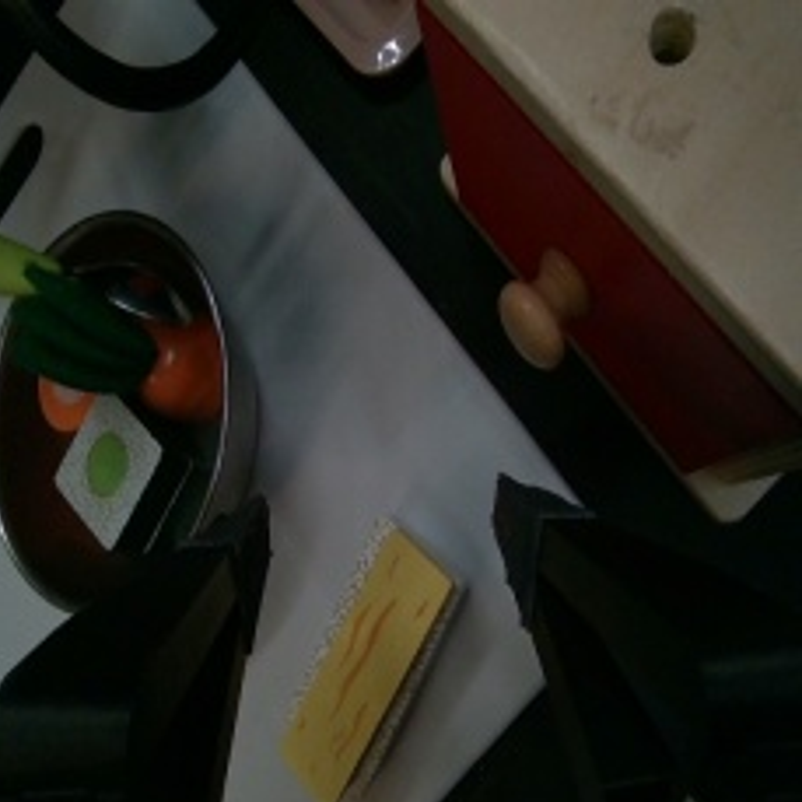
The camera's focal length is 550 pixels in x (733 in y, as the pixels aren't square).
Q1. What's the as-the-crow-flies distance from the bowl near (57, 551) to the yellow sponge-like block near (393, 614)? No need to be exact.
A1. 5 in

Q2. Figure out whether the yellow sponge-like block near (393, 614) or the bowl near (57, 551) is nearer the camera.
A2. the yellow sponge-like block

Q3. Would a 2.3 in slot accommodate the yellow sponge-like block near (393, 614) widthwise?
A3. yep

